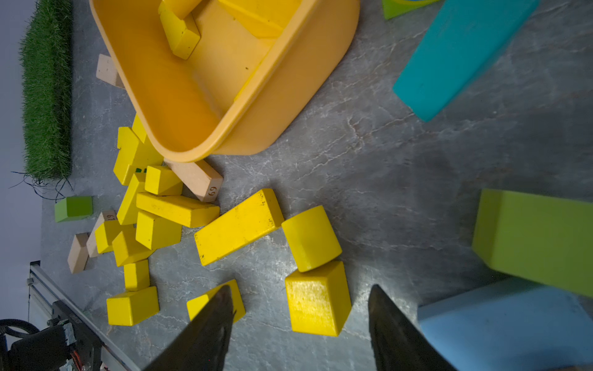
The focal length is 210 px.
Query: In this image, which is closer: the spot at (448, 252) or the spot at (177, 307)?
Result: The spot at (448, 252) sits closer.
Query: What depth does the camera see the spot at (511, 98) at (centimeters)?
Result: Around 10.3 centimeters.
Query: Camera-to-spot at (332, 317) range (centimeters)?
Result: The depth is 11.4 centimeters.
